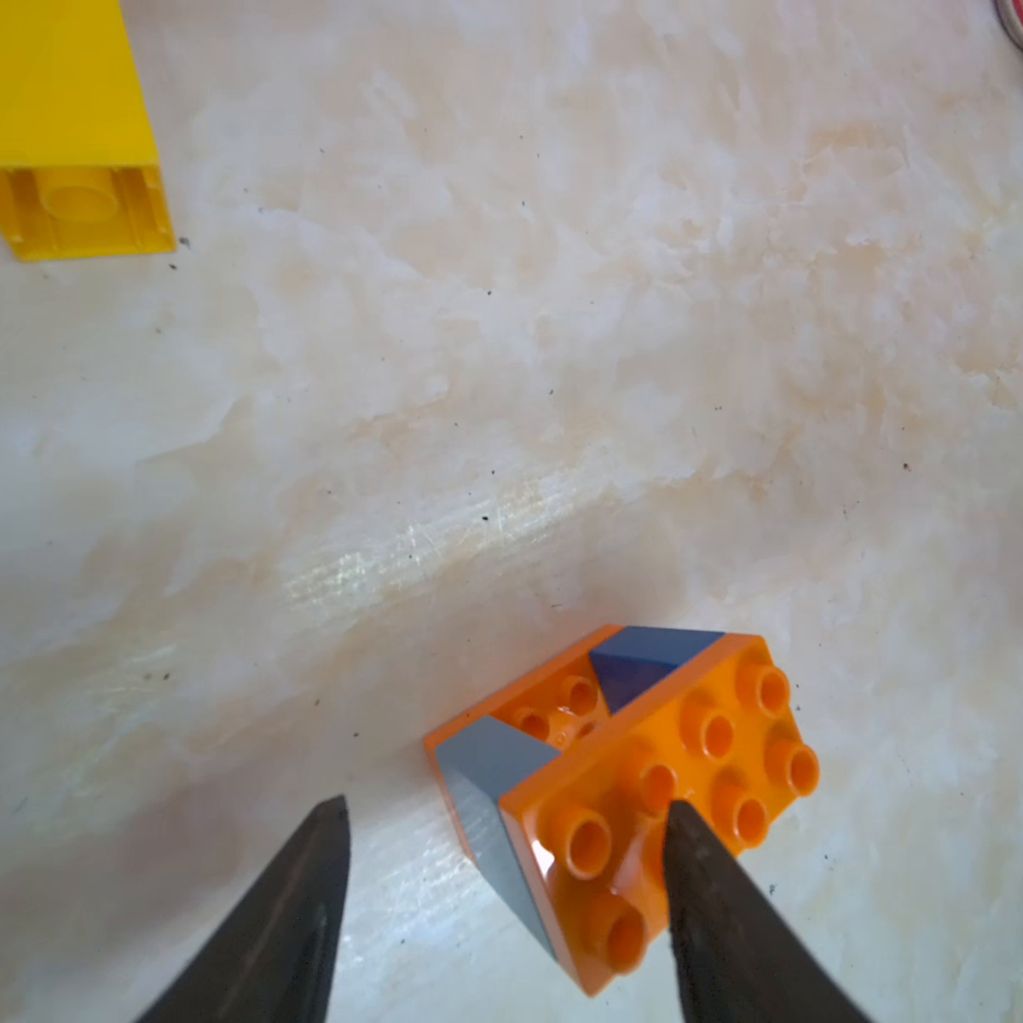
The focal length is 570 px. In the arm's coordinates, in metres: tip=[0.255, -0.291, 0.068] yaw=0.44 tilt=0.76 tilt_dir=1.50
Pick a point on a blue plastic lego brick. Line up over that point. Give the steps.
Blue plastic lego brick: at (638, 655)
Where the gripper would land: (498, 818)
Offset right in the picture ≈ 0.047 m
Offset up in the picture ≈ 0.023 m
Picture right, in the arm's axes = (cos(yaw), sin(yaw)) = (cos(0.44), sin(0.44)) = (0.905, 0.426)
Picture up, in the arm's axes = (-sin(yaw), cos(yaw)) = (-0.426, 0.905)
Move = offset right × picture right + offset up × picture up = 0.047 × (0.905, 0.426) + 0.023 × (-0.426, 0.905) = (0.033, 0.041) m
Goal = tip + move = (0.255, -0.291) + (0.033, 0.041) = (0.288, -0.250) m
Distance to move = √(0.033² + 0.041²) = 0.053 m
Already lined up (within 0.02 m)? 0.053 ≥ 0.02, so no
